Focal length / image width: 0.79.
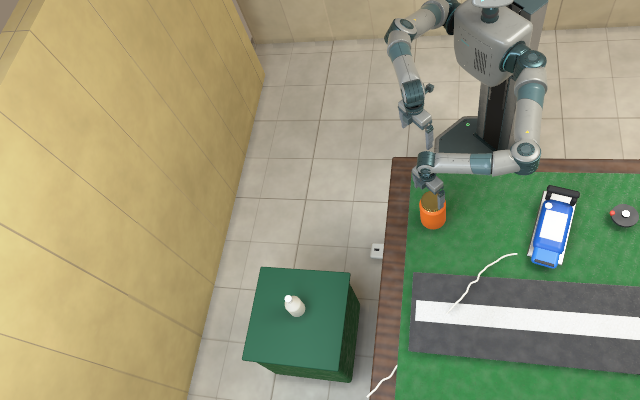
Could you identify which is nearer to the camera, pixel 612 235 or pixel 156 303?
pixel 612 235

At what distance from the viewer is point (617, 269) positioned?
6.633 feet

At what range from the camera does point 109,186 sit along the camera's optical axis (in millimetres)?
2221

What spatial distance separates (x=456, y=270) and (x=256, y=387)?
1.410 meters

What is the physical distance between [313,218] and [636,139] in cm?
202.6

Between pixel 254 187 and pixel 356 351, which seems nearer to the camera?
pixel 356 351

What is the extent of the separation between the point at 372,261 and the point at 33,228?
186.1 centimetres

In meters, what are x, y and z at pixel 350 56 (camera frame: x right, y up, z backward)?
(0.232, 1.089, -3.886)

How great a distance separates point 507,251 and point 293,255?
144.0 cm

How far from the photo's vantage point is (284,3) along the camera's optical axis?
12.253 feet

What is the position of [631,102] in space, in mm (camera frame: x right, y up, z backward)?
(1956, 612, -3214)

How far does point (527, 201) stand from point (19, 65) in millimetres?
2042

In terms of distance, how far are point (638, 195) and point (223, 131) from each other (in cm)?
230.9

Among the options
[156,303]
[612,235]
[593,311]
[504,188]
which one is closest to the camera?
[593,311]

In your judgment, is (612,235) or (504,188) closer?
(612,235)

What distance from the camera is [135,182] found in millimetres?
2402

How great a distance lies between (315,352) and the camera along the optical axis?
7.897 ft

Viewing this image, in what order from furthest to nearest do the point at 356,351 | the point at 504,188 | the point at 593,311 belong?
the point at 356,351
the point at 504,188
the point at 593,311

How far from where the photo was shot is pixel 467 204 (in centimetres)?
228.2

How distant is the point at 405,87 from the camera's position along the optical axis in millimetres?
1698

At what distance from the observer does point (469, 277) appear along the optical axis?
211.0 cm

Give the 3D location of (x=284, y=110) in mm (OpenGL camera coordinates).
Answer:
(-262, 661, -3778)

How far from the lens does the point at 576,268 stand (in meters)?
2.057
